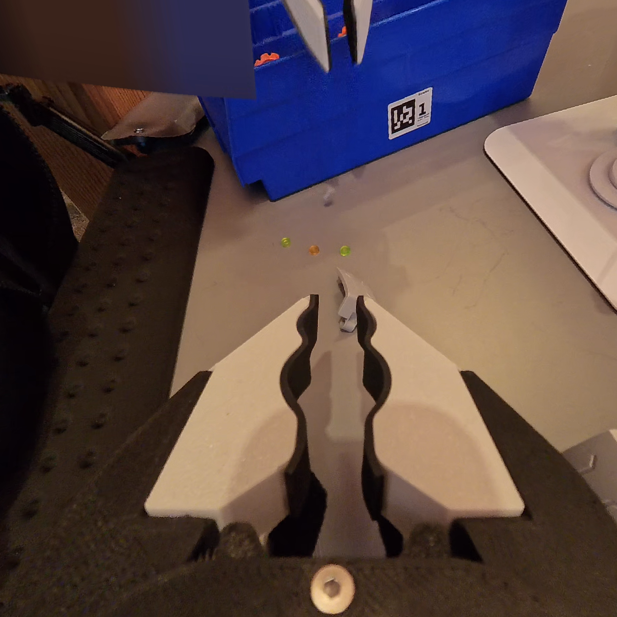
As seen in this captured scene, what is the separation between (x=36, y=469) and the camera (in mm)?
204

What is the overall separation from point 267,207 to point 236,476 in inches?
11.51

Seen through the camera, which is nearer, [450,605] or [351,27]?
[450,605]

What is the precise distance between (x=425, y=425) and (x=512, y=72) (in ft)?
1.216

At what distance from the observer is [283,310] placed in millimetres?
261

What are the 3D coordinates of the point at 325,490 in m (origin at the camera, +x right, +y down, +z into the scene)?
(0.010, 0.094, 0.182)

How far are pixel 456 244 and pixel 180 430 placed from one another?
9.37 inches

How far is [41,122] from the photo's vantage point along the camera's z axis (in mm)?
479

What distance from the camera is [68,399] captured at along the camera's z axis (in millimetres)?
228

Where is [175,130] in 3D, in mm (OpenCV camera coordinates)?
(-133, -179, 408)

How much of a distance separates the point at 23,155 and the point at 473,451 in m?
0.352

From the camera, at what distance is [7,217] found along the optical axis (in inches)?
11.04

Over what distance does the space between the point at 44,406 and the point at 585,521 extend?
0.267 m

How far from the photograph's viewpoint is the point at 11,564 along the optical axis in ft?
0.579

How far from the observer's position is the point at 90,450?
8.04 inches

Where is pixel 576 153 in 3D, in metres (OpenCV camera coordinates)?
(0.212, -0.119, 0.283)

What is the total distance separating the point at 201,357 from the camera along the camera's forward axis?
25.2 cm

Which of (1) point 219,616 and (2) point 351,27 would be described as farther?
(2) point 351,27

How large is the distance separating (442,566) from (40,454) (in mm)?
235

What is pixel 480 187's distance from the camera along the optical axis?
291 millimetres
